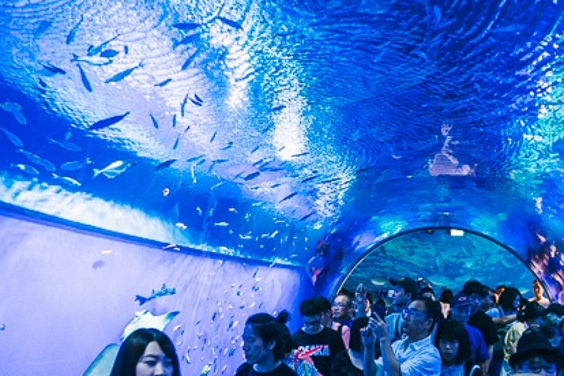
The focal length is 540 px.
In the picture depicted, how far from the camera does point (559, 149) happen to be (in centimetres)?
813

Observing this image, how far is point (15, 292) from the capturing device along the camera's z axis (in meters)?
5.47

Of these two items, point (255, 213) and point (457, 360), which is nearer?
point (457, 360)

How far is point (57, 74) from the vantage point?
5229 mm

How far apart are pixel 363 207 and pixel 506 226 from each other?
5294mm

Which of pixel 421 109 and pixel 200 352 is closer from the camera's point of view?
pixel 421 109

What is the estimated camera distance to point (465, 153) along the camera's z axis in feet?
30.4

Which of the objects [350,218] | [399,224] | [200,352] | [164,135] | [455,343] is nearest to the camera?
[455,343]

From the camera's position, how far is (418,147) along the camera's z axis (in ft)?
30.0

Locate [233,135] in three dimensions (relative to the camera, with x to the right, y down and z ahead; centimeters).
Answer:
(-61, -71, 759)

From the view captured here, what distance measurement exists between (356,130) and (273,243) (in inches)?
197

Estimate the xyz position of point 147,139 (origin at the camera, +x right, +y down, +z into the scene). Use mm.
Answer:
(-1531, -568, 6843)

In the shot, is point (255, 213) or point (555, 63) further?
point (255, 213)

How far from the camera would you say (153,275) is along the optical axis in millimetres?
8135

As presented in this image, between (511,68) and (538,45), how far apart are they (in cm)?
61

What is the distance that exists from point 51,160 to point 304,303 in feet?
9.68

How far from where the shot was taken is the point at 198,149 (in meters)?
7.59

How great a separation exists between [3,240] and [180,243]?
365 cm

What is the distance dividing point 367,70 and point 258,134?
212cm

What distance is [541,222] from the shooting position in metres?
13.1

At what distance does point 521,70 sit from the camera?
5860 mm

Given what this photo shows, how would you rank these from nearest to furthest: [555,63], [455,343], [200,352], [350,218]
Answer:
1. [455,343]
2. [555,63]
3. [200,352]
4. [350,218]

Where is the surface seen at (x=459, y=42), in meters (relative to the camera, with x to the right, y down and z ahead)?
(1.86, -1.52, 5.45)
